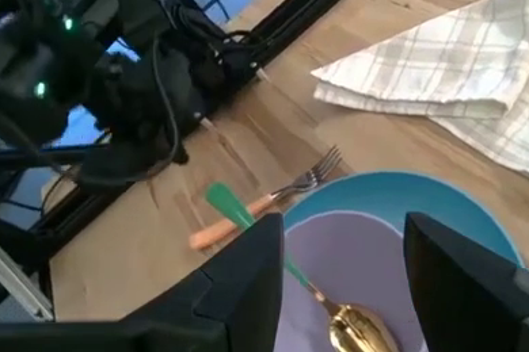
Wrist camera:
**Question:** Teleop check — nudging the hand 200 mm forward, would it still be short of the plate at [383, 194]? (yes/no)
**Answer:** yes

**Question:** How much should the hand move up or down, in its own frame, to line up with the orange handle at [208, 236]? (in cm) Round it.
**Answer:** down 21 cm

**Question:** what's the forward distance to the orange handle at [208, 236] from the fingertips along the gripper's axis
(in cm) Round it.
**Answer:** about 34 cm

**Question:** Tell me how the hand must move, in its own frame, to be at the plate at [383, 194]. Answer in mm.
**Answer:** right 58 mm / down 122 mm / forward 273 mm

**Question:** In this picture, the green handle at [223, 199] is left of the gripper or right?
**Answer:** left

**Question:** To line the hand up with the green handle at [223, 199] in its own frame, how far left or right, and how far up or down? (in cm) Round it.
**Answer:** left 8 cm / down 10 cm

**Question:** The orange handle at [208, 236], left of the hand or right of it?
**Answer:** left

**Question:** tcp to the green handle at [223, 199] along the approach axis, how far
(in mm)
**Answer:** about 227 mm

